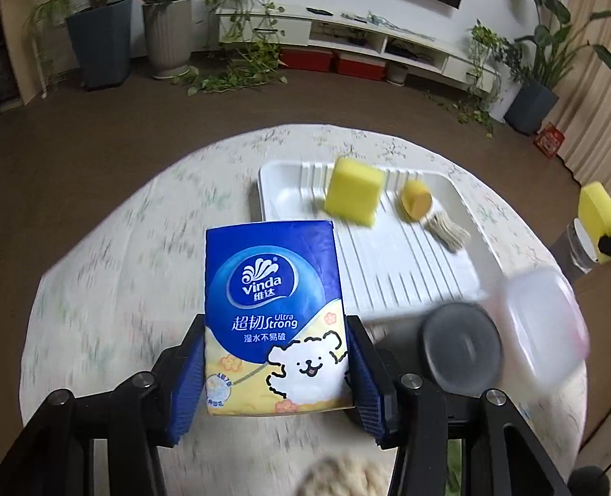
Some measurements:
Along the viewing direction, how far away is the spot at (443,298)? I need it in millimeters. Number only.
302
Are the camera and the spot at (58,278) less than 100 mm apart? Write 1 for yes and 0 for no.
0
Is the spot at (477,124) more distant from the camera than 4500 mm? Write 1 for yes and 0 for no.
0
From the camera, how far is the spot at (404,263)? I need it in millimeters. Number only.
319
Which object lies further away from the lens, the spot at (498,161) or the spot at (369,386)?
spot at (498,161)
